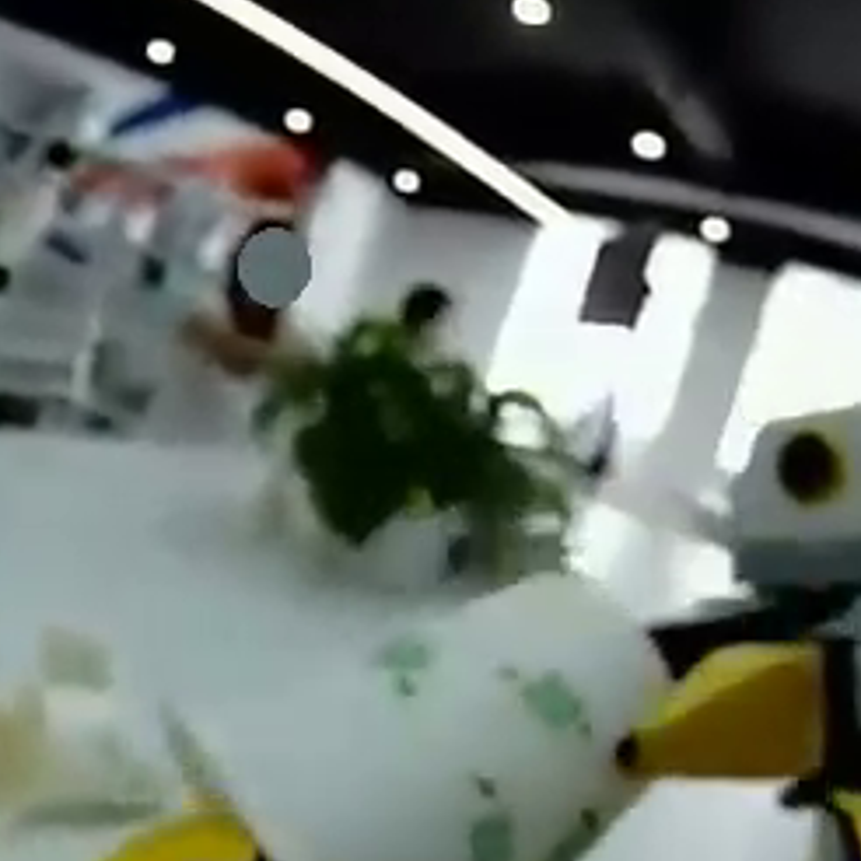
So how far is the paper cup located at (x=474, y=719) from the potted plant located at (x=442, y=474)? Reply in plain English. The direct distance between the paper cup located at (x=474, y=719) and the potted plant located at (x=442, y=474) works out to 718 mm.
How long is the potted plant? Reply in plain English. Lengthwise, the potted plant comes in at around 413 mm.
What is the depth value of the potted plant? Reply in plain English. In camera coordinates, the potted plant has a depth of 832 mm.
Before I do anything, I need to know how wide the potted plant is. Reply in plain English. In reality, the potted plant is 257 mm wide.
